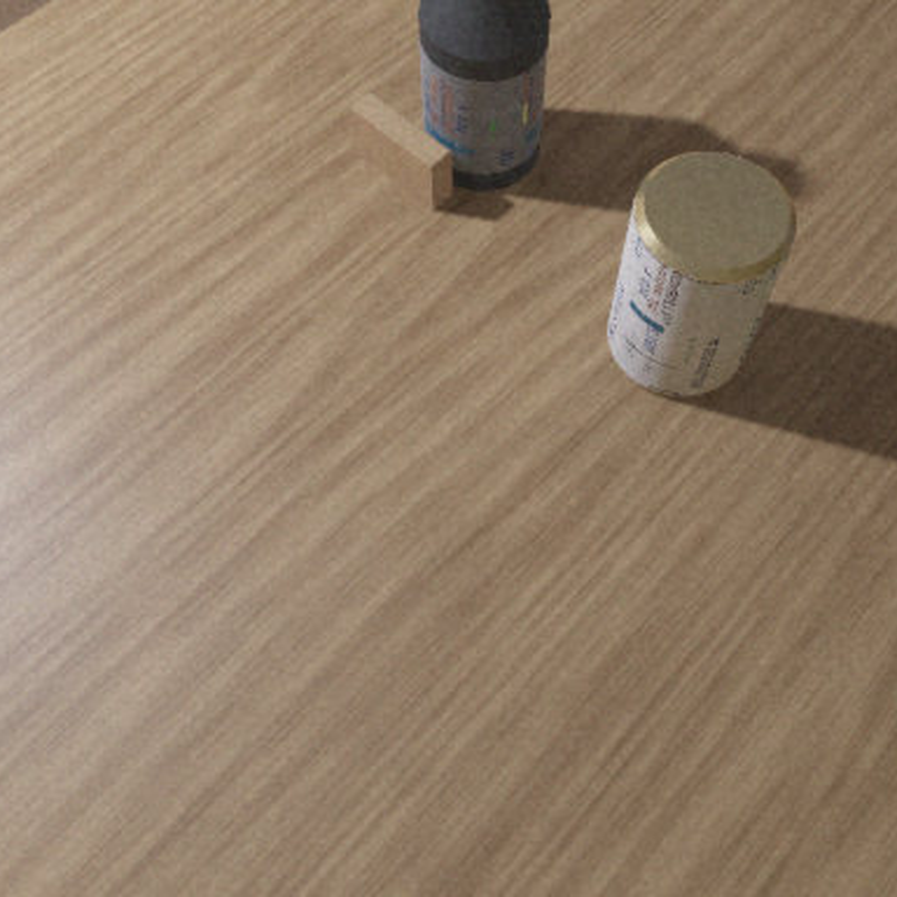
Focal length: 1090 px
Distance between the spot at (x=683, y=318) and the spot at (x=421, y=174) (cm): 18.5
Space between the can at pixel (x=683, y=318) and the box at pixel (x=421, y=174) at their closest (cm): 11.9
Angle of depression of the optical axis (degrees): 63
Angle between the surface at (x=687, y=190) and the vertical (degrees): 90
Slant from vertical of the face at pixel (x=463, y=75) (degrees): 0
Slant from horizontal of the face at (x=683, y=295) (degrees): 90
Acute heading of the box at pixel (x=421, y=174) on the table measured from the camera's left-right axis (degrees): 44
